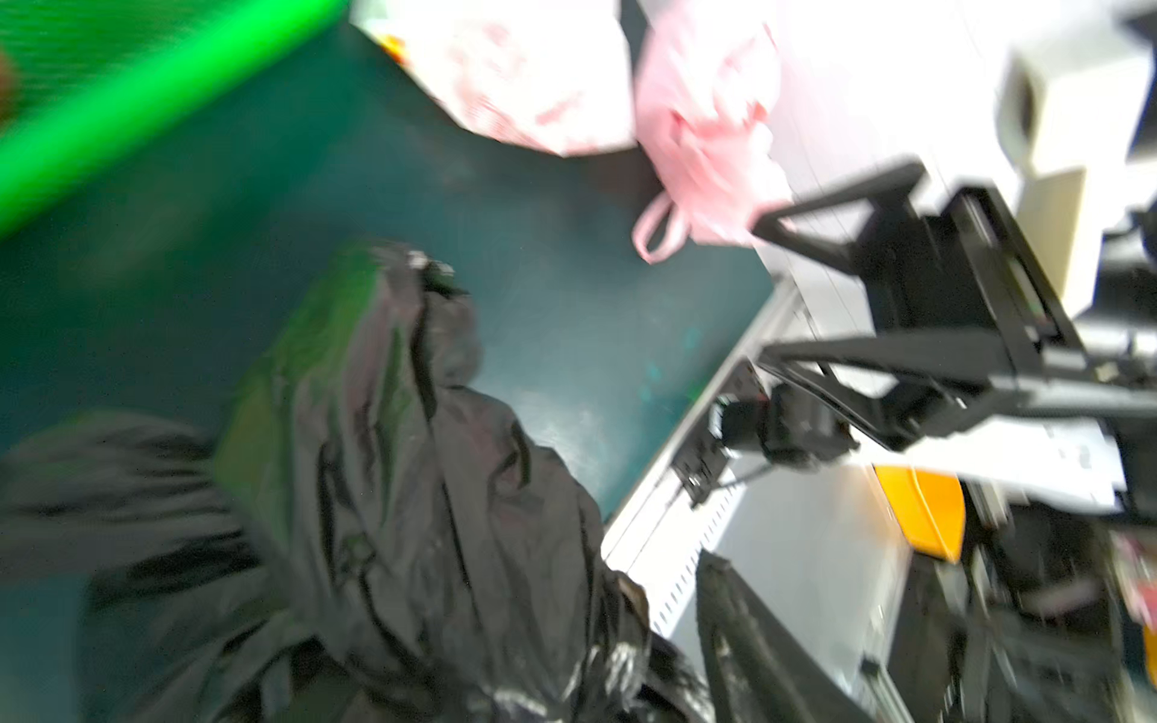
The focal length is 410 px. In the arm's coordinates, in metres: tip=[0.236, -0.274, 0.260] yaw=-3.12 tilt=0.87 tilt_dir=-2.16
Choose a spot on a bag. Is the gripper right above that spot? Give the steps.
Bag: pixel (708, 64)
Going straight down, the gripper lands at: (383, 487)
Gap right in the picture ≈ 0.228 m
Gap up in the picture ≈ 0.355 m
Picture right, in the arm's axes = (cos(yaw), sin(yaw)) = (cos(-3.12), sin(-3.12)) = (-1.000, -0.022)
Picture up, in the arm's axes = (-sin(yaw), cos(yaw)) = (0.022, -1.000)
Move = gap right · picture right + gap up · picture up = 0.228 · (-1.000, -0.022) + 0.355 · (0.022, -1.000) = (-0.220, -0.360) m
New position = tip + move = (0.236, -0.274) + (-0.220, -0.360) = (0.016, -0.634) m
Distance to move = √((-0.220)² + (-0.360)²) = 0.422 m
Lined up (within 0.02 m)? 0.422 ≥ 0.02, so no
